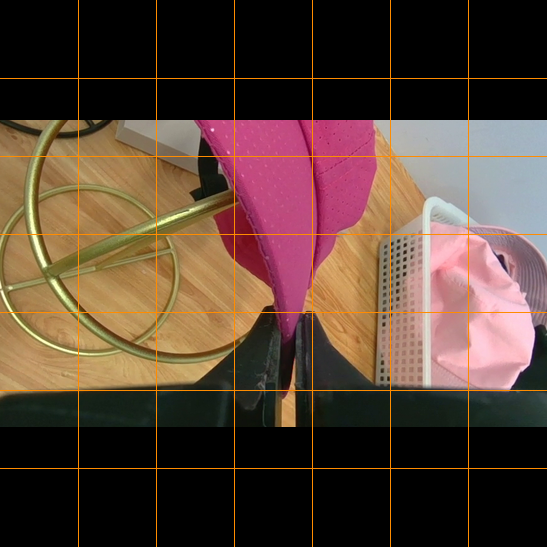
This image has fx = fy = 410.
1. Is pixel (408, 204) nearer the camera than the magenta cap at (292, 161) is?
nope
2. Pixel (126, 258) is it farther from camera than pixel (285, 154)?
yep
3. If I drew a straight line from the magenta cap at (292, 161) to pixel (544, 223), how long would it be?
Best guess: 706 mm.
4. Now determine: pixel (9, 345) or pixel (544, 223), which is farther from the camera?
Farther: pixel (544, 223)
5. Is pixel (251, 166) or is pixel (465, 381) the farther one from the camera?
I think pixel (465, 381).
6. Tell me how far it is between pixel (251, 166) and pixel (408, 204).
Best guess: 641 mm.
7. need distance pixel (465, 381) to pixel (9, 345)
About 435 mm, straight-line.
